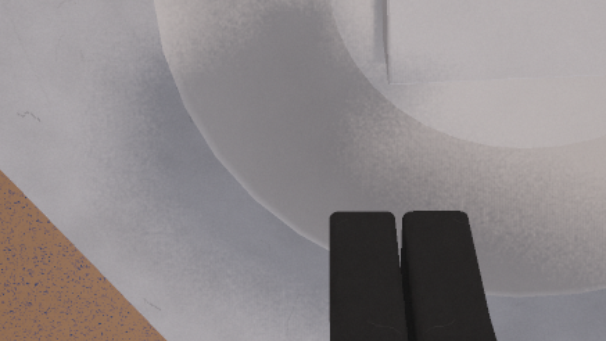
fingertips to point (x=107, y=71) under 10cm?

no

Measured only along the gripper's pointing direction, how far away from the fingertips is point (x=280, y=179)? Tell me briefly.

Roughly 15.8cm.

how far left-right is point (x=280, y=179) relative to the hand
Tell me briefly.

It's 2.6cm left.

